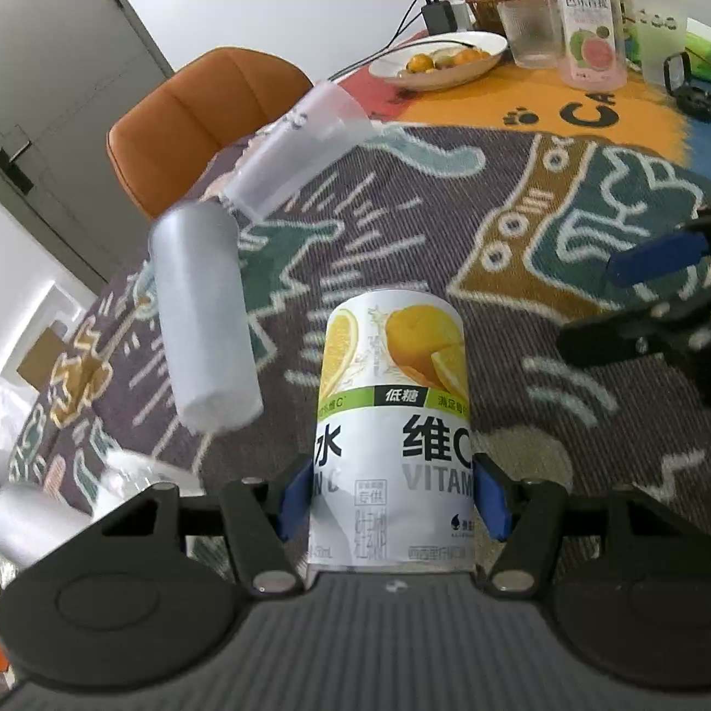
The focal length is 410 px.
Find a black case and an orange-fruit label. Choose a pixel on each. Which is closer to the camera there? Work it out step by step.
Black case: at (688, 88), depth ≈ 28.8 cm
Orange-fruit label: at (392, 415), depth ≈ 12.6 cm
Compare the depths: 12.6 < 28.8
Closer to the camera: orange-fruit label
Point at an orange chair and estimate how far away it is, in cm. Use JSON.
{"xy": [197, 126], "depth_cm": 64.7}
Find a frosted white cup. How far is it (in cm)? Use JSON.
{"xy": [201, 312], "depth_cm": 24.4}
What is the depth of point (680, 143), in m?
0.275
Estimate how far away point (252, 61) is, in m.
0.640
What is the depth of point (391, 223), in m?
0.299
